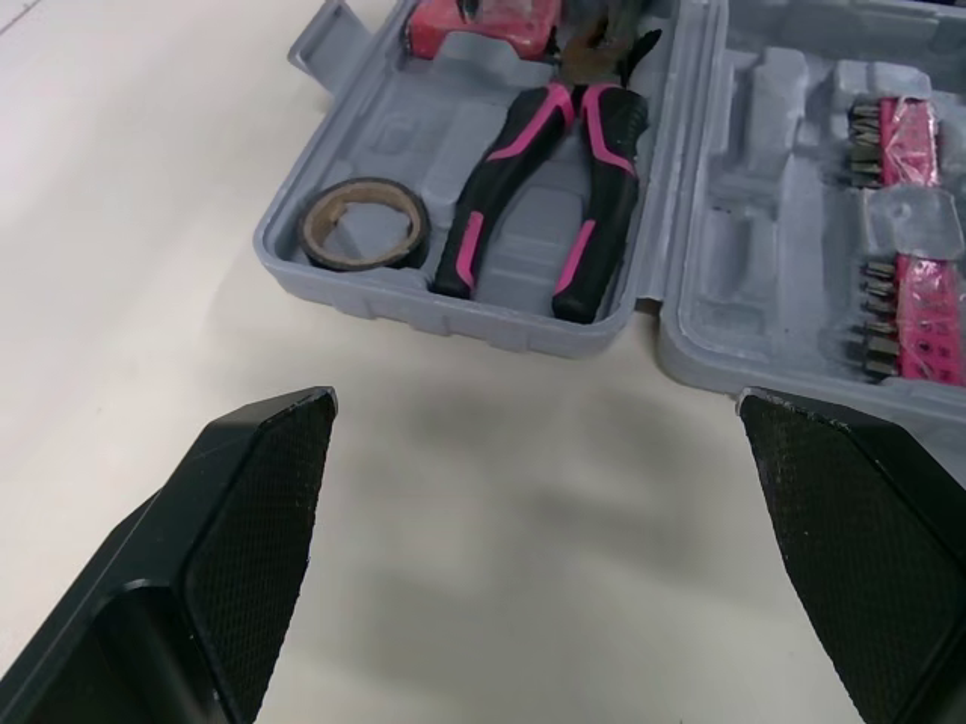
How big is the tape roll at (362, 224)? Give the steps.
Physical size ≈ 4.2 cm
Endpoints: (299, 224), (429, 224)
Apparent size = 429 - 299 = 130 px
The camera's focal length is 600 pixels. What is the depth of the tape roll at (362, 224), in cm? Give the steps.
Distance from the camera = focal length · physical size / apparent size = 600 · 4.2 / 130 = 19.4 cm
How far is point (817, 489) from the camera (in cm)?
7.8
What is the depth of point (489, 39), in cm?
24.1
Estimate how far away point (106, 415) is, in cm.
17.2
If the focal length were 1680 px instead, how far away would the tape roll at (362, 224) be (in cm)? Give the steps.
Distance from the camera = focal length · physical size / apparent size = 1680 · 4.2 / 130 = 54.3 cm
